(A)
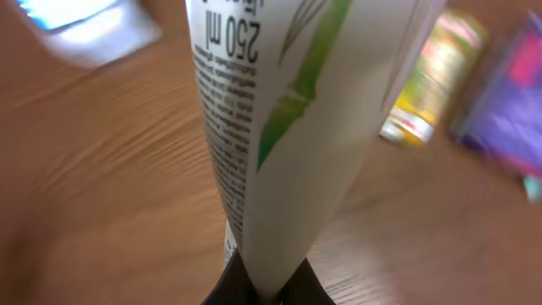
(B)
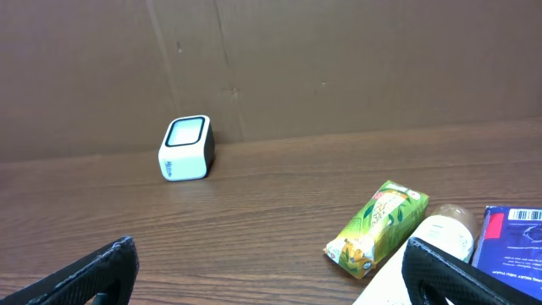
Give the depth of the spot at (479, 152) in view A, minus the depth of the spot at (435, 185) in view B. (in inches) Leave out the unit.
-3.3

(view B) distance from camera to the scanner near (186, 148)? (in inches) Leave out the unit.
20.0

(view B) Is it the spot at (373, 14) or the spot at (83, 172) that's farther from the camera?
spot at (83, 172)

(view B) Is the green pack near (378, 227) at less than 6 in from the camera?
Nope

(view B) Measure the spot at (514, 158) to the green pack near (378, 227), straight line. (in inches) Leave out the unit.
12.2

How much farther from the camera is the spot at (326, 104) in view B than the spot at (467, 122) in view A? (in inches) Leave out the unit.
10.8

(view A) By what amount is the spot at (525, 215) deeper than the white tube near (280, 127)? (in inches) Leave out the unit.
10.1

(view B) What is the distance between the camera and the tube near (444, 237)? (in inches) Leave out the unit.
10.2

